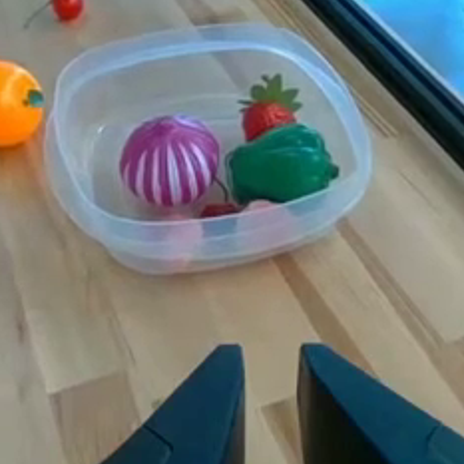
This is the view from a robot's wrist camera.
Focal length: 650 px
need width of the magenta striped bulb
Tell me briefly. Something like 5.1 centimeters.
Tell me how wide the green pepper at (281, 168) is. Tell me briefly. Looks like 5.3 centimeters.
